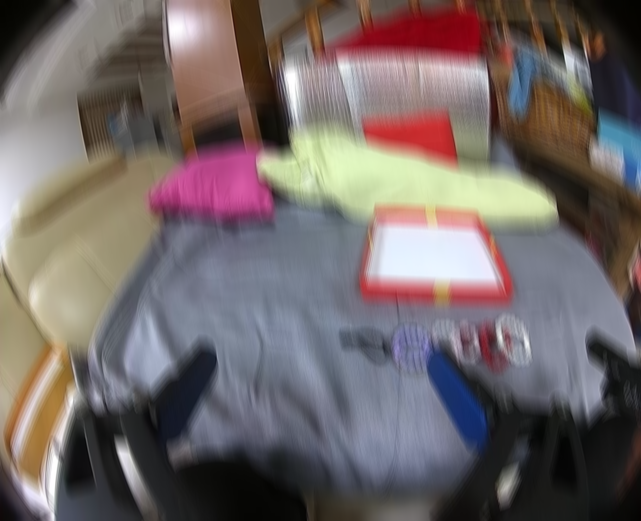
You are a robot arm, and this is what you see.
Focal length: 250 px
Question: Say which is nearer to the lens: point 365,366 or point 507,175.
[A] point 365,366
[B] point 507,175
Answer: A

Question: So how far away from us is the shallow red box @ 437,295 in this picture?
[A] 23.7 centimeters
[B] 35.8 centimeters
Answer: B

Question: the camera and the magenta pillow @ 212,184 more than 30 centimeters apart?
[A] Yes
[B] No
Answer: A

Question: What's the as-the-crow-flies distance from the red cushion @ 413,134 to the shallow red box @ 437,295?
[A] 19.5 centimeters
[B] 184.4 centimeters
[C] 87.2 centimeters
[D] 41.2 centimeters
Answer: C

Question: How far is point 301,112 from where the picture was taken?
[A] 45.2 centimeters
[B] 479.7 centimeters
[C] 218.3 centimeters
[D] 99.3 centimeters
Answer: D

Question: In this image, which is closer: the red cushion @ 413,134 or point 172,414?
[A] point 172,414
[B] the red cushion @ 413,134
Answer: A

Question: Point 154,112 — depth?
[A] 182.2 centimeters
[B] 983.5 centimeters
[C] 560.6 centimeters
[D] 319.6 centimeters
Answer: D

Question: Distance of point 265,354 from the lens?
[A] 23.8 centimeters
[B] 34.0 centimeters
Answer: B

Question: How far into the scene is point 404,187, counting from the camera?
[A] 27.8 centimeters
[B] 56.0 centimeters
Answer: B

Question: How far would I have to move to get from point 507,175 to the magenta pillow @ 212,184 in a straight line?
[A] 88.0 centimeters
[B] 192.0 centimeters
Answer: A

